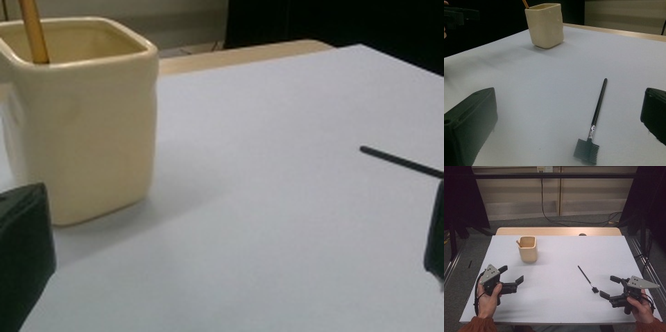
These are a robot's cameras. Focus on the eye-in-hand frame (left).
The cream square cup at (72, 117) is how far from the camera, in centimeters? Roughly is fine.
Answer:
21
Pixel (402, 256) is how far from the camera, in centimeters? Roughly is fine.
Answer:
28
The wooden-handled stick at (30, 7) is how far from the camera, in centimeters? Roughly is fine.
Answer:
17
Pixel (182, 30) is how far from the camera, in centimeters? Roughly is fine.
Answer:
180
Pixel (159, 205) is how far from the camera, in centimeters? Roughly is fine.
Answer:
28
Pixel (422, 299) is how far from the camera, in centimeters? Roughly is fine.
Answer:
25
